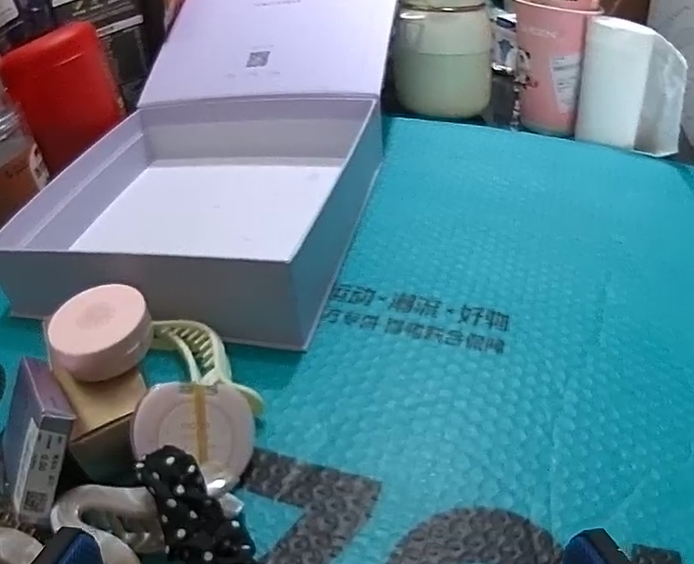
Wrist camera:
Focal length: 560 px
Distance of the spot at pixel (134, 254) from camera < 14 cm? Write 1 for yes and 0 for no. 0
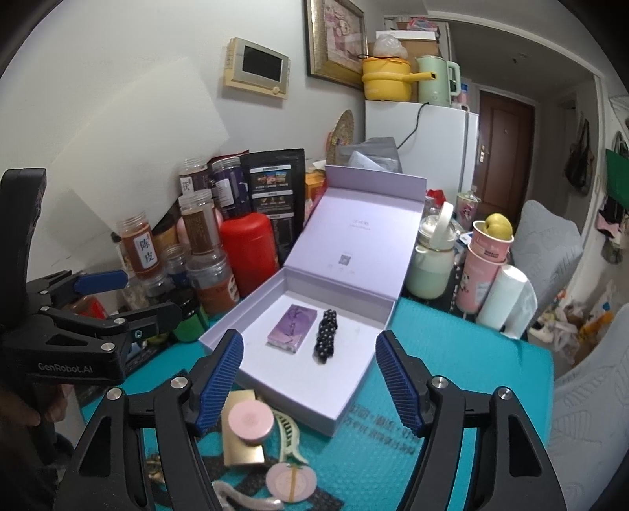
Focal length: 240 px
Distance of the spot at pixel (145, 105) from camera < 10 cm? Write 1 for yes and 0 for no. 0
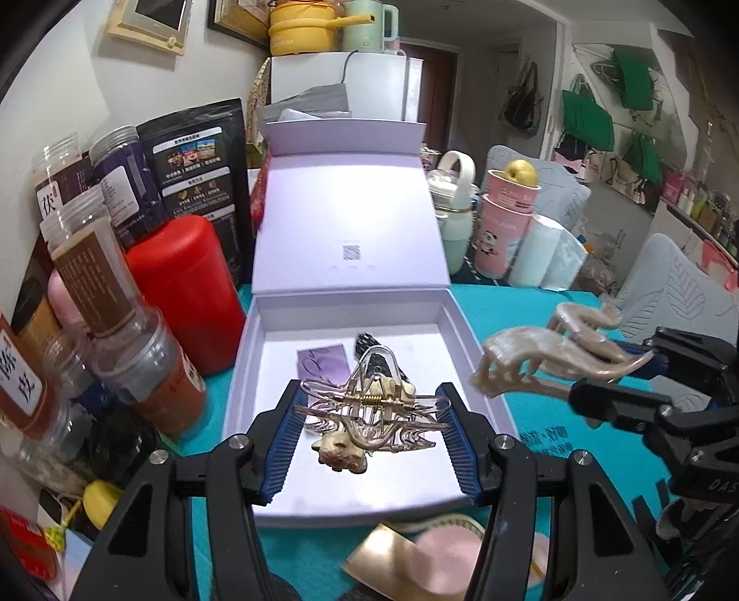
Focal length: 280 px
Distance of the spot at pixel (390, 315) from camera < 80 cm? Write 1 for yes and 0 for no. 1
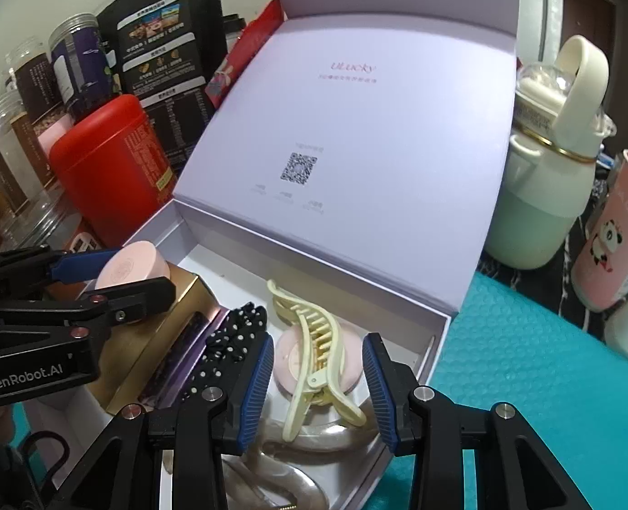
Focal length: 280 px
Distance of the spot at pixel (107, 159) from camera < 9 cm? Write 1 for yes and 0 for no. 0
